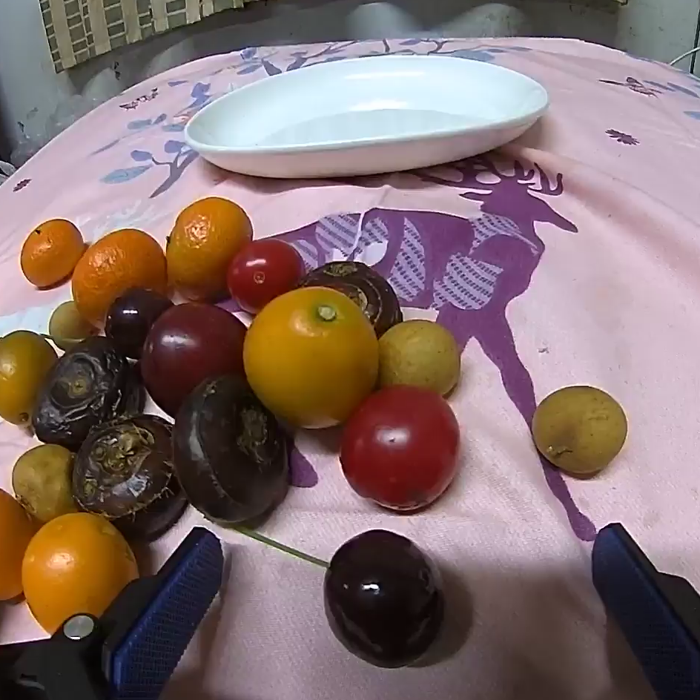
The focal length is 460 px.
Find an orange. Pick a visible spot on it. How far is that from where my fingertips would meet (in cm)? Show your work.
Where the fingertips would meet: at (412, 527), depth ≈ 12.9 cm
Orange: at (309, 353), depth ≈ 10.4 cm
Forward = object depth - fingertip depth = 10.4 - 12.9 = -2.5 cm
Right of the fingertips ≈ -2.4 cm
Down from the fingertips ≈ -4.8 cm
Straight-line distance = √(forward² + right² + down²) = √((-2.5)² + (-2.4)² + (-4.8)²) = 5.9 cm
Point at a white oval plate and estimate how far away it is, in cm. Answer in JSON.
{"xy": [396, 112], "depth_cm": 30.3}
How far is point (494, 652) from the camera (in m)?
0.096
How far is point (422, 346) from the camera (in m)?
0.132
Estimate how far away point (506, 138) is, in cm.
22.2
